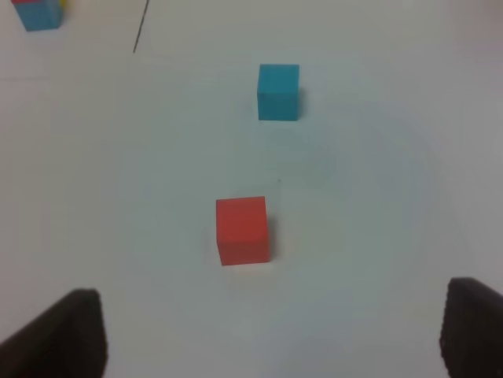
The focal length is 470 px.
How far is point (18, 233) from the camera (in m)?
0.43
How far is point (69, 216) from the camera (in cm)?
43.3
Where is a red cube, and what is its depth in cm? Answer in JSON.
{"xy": [242, 230], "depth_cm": 36.5}
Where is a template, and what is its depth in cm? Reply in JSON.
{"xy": [38, 14], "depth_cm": 58.8}
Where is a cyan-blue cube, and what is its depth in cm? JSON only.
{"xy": [279, 92], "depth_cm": 45.7}
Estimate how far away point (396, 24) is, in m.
0.57
